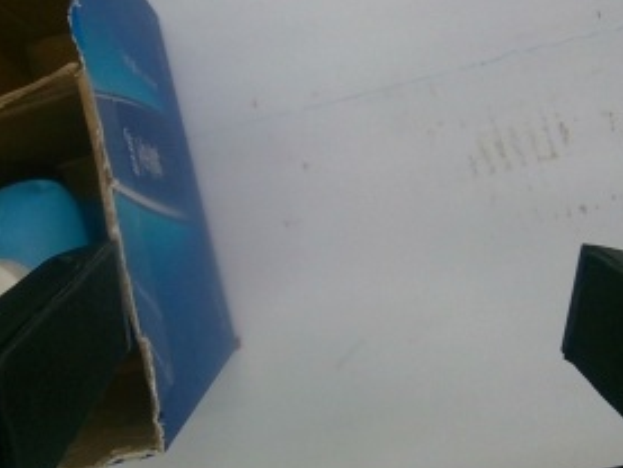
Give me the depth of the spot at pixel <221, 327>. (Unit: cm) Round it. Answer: ~32 cm.
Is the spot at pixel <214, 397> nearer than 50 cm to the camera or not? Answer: Yes.
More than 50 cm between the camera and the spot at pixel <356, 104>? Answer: No.
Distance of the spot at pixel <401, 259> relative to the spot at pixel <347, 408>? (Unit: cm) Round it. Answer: ~11 cm.
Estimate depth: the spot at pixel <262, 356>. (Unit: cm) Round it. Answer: ~35 cm.
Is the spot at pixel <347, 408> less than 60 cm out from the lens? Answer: Yes.
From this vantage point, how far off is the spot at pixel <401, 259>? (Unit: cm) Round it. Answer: ~34 cm.
